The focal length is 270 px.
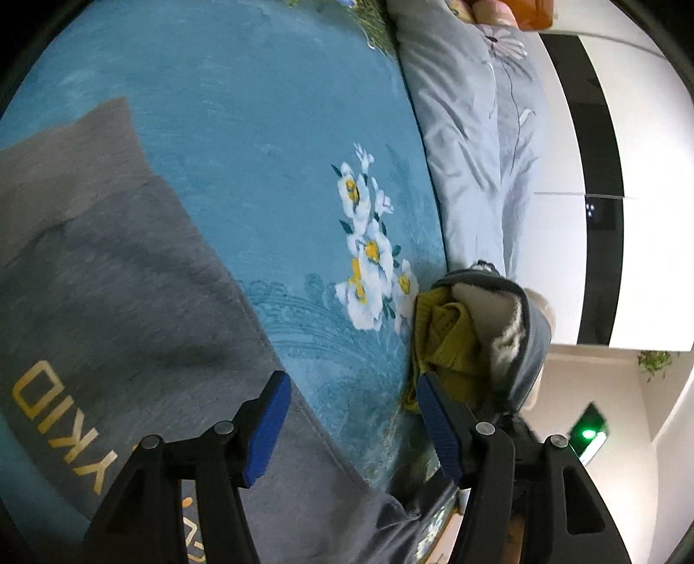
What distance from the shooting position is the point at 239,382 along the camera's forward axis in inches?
5.84

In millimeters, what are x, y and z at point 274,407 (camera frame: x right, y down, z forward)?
(-30, 41, 97)

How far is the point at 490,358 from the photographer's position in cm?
28.9

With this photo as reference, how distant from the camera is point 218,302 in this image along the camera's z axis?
0.451 ft

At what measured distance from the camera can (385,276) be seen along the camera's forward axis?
0.282 metres

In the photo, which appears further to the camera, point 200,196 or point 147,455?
point 200,196

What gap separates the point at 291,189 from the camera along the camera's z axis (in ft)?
0.584

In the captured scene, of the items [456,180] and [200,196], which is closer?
[200,196]

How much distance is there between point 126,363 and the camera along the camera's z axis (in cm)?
9.4

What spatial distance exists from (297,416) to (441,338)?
0.202 metres

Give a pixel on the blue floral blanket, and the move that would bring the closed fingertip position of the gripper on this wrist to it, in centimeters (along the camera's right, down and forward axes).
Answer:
[260,130], offset (-6.3, -15.6, 2.0)

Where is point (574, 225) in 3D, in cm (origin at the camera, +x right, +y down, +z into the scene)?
(126.9, -44.5, 106.9)

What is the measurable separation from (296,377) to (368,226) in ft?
0.520

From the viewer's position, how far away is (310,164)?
0.626ft

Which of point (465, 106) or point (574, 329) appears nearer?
point (465, 106)

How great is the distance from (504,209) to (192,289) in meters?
0.955

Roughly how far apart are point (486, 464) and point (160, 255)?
159 millimetres

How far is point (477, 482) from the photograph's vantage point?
0.177 ft

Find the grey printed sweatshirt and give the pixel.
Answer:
[108, 282]
